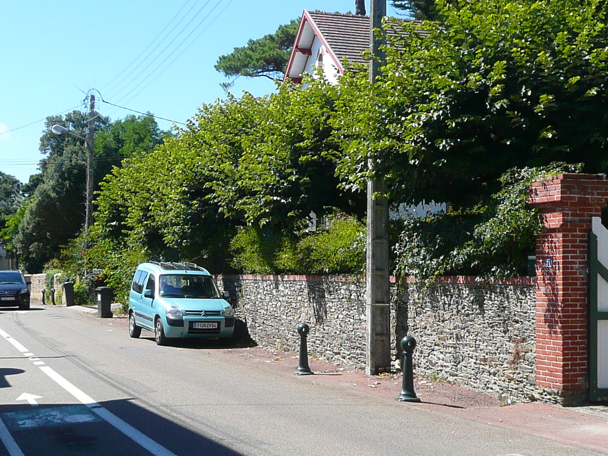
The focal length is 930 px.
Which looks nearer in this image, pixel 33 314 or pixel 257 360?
pixel 257 360

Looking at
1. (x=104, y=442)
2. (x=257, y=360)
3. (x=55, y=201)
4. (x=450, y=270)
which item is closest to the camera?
(x=104, y=442)

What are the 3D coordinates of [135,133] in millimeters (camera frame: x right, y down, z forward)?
(-13248, -7451, 74512)

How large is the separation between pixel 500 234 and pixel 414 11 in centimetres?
2189

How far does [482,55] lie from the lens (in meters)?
13.9

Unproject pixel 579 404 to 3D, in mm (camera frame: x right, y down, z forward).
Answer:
(3676, 2354, 12239)

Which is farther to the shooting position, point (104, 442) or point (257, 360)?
point (257, 360)

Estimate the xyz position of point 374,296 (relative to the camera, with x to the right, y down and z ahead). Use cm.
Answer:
(125, 121, 1635)

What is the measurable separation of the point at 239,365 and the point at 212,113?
420 inches

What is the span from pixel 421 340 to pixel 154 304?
34.6 ft

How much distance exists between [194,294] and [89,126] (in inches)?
939

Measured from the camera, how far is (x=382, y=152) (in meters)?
15.1

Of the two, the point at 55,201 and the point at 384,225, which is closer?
the point at 384,225

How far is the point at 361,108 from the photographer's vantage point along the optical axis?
15.4 m

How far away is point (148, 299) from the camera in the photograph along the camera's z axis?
25436 mm

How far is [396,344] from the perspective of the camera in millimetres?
16696

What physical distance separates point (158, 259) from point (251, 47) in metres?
20.2

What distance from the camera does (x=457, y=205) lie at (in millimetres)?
15814

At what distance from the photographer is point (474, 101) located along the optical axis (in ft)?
46.2

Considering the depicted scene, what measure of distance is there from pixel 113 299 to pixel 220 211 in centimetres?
1309

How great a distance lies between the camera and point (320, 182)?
2117 centimetres

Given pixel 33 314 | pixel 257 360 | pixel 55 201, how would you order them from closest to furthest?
pixel 257 360 → pixel 33 314 → pixel 55 201

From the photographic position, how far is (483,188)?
15430 millimetres
